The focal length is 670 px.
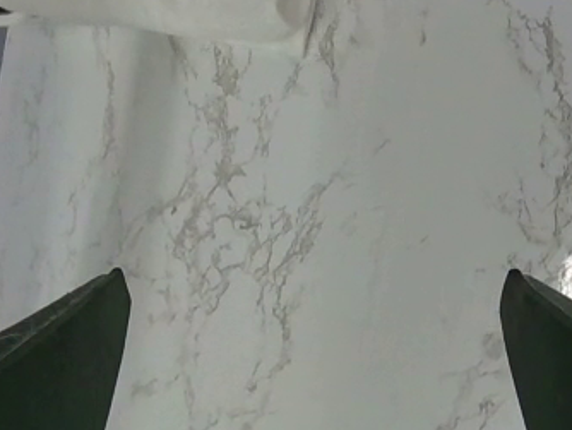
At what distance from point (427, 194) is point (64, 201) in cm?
41.1

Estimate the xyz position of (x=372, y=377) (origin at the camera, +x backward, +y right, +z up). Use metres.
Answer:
(-0.382, 0.049, -0.093)

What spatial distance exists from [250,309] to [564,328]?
35.6cm

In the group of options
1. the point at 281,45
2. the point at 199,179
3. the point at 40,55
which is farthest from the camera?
the point at 40,55

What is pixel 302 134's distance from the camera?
1.430 ft

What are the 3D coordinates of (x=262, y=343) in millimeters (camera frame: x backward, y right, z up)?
(-448, -15, -85)

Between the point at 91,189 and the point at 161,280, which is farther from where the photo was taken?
the point at 91,189

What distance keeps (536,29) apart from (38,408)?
0.30 metres

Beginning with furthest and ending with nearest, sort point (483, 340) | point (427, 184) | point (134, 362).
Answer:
point (134, 362) → point (427, 184) → point (483, 340)

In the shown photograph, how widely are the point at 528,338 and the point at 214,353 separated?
370mm

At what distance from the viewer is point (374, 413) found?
0.38m

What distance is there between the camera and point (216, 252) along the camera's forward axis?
0.49 m

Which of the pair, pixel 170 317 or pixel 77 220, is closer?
pixel 170 317

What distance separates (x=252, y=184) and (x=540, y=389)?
352 mm

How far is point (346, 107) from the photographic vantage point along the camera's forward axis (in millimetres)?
410

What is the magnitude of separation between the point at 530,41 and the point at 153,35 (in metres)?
0.34

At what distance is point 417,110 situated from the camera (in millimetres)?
373

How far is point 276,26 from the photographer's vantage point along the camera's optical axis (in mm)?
457

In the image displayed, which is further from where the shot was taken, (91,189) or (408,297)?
(91,189)

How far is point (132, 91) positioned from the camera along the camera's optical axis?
0.58 meters

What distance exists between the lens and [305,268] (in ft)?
1.39

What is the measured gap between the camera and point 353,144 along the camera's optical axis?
1.327ft

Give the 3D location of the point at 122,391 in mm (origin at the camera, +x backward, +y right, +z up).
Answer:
(-561, -134, -145)
